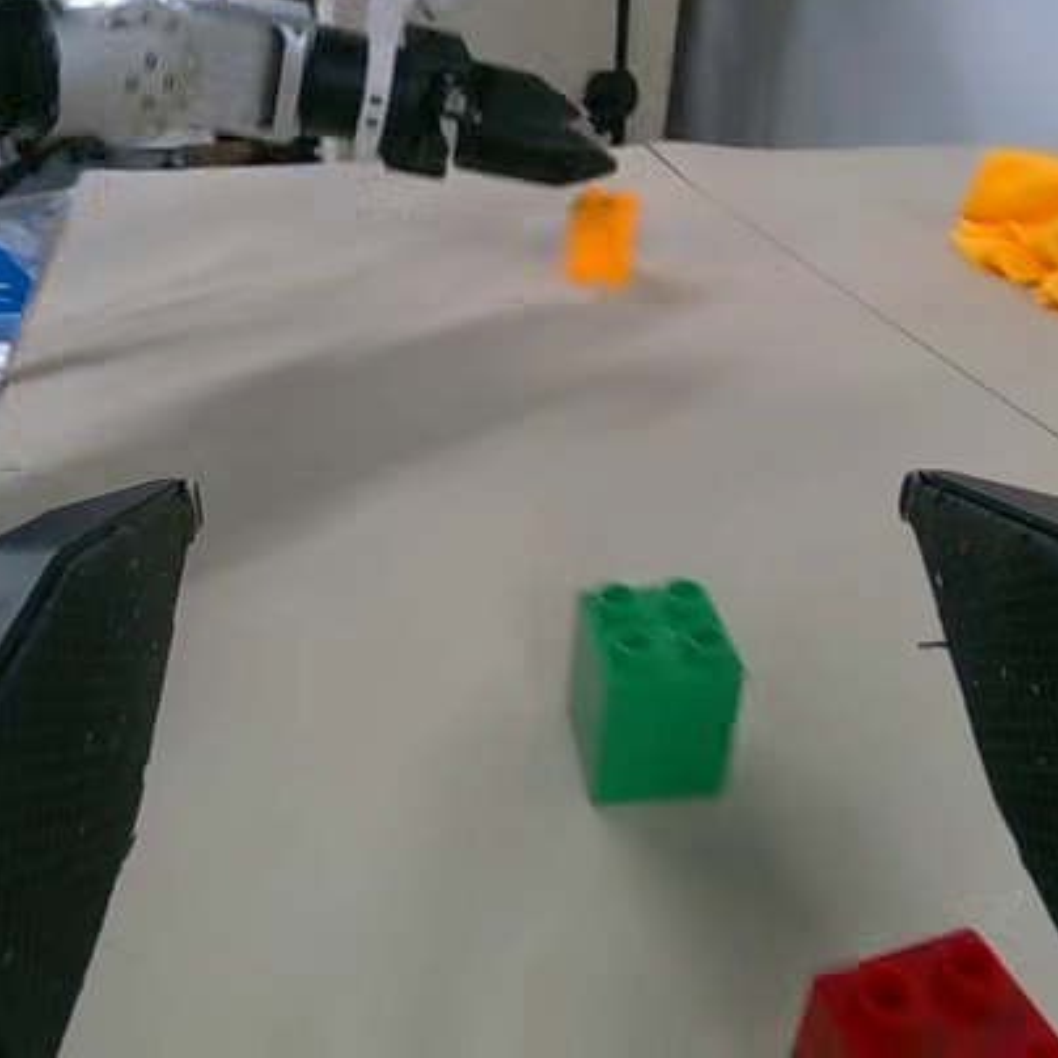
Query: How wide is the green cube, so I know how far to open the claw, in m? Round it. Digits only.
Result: 0.04
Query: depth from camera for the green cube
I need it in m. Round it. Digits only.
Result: 0.22
